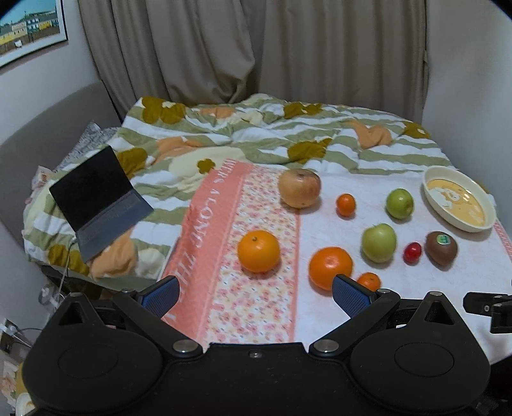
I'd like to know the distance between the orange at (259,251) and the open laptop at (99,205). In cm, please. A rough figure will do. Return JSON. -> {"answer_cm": 75}
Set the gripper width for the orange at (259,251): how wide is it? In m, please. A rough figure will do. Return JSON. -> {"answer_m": 0.06}
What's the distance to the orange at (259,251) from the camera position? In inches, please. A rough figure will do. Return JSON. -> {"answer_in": 12}
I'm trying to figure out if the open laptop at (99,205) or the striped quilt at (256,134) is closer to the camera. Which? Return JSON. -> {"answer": "open laptop"}
